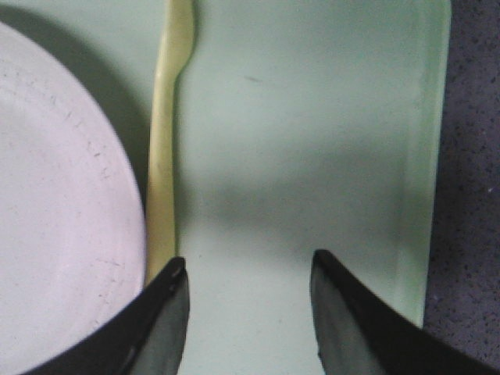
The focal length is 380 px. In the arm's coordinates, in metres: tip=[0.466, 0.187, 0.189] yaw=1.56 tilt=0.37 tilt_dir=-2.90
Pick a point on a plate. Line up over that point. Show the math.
Plate: at (72, 228)
Where the gripper would land: (269, 244)
Error right in the image ≈ -0.090 m
Error up in the image ≈ 0.010 m
Image right, in the arm's axes = (cos(yaw), sin(yaw)) = (cos(1.56), sin(1.56)) = (0.011, 1.000)
Image up, in the arm's axes = (-sin(yaw), cos(yaw)) = (-1.000, 0.011)
Move = error right × image right + error up × image up = -0.090 × (0.011, 1.000) + 0.010 × (-1.000, 0.011) = (-0.011, -0.090) m
Goal = tip + move = (0.466, 0.187) + (-0.011, -0.090) = (0.455, 0.097) m
Distance to move = √((-0.011)² + (-0.090)²) = 0.091 m
Lined up already (within 0.02 m)? 0.091 ≥ 0.02, so no
